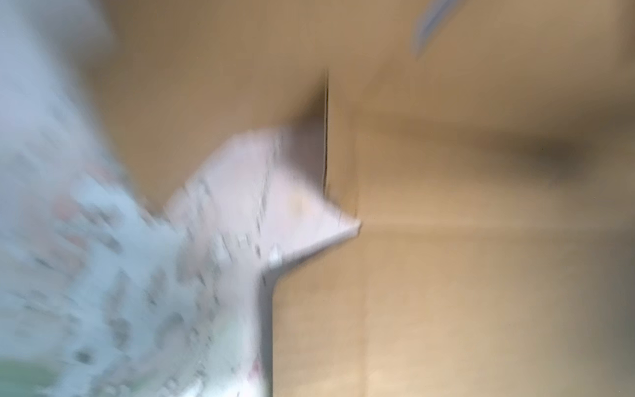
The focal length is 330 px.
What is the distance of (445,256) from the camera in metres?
0.185

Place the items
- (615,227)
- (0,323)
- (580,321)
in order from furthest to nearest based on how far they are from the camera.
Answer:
(615,227) → (580,321) → (0,323)

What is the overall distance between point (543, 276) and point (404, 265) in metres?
0.105

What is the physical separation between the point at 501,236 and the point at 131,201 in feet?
0.657

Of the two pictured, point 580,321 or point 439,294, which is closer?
point 439,294

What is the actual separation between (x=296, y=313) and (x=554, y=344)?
0.178m

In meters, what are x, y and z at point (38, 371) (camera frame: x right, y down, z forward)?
(-0.106, 0.061, 0.119)

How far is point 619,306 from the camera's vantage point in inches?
9.10

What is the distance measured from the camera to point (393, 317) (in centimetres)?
17.0

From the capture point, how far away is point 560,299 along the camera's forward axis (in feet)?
0.695

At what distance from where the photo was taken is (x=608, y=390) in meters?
0.219

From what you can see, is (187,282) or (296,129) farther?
(296,129)

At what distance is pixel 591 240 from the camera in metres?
0.229

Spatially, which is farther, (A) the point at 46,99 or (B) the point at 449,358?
(B) the point at 449,358

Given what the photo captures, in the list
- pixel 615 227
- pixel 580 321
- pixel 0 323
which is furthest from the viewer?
pixel 615 227

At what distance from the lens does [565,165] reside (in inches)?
8.93

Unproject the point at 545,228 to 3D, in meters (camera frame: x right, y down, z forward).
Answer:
(0.148, 0.019, 0.214)

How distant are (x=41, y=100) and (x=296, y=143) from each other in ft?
0.331

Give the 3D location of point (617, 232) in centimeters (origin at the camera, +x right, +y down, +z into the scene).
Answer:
(21.7, 2.4, 23.9)

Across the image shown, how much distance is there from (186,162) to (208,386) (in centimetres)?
9.1

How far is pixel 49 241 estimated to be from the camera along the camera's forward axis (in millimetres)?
127

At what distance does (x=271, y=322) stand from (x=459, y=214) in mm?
121

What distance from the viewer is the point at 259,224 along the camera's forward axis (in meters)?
0.154
